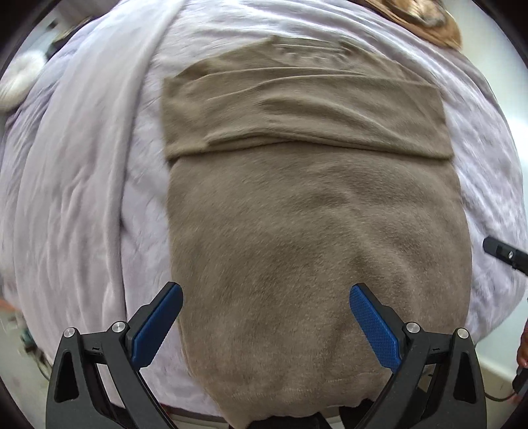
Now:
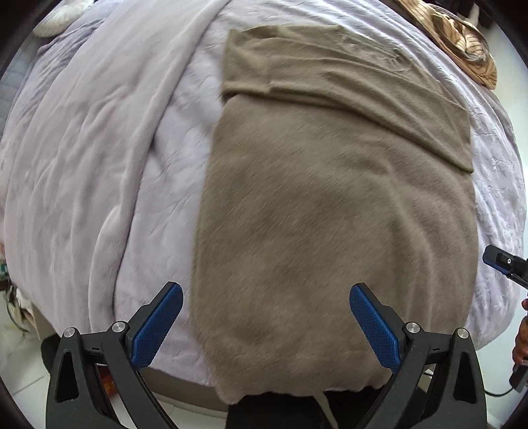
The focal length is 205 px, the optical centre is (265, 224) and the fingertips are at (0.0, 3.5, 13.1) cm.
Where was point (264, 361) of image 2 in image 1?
[256, 396]
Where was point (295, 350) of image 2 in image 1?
[280, 386]
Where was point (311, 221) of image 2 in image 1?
[269, 278]
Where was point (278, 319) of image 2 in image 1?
[257, 365]
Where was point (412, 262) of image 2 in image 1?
[386, 290]
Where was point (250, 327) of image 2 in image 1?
[237, 373]
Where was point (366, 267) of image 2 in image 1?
[332, 309]
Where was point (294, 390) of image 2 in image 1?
[292, 413]
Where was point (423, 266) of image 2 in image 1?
[401, 289]
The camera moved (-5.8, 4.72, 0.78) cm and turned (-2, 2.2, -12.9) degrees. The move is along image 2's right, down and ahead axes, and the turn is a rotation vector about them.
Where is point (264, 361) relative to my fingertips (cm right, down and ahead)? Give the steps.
Match in image 1: (256, 396)
Lens distortion: too large to triangulate
Depth ~ 17.3 cm
Right of the camera ~ -0.1 cm
Down from the camera ~ 13.8 cm
From the fingertips = (right, down, depth) - fingertips = (-0.1, 13.8, 17.3) - (0.0, 3.5, 13.1) = (-0.1, 10.3, 4.2) cm
Would closing now pinch that exact spot? no
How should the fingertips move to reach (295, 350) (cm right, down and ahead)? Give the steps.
Match in image 1: (280, 386)
Lens distortion: too large to triangulate
Depth ~ 17.3 cm
Right of the camera ~ 3.0 cm
Down from the camera ~ 12.5 cm
From the fingertips = (right, down, depth) - fingertips = (3.0, 12.5, 17.3) - (0.0, 3.5, 13.1) = (3.0, 9.0, 4.2) cm
Would closing now pinch that exact spot? no
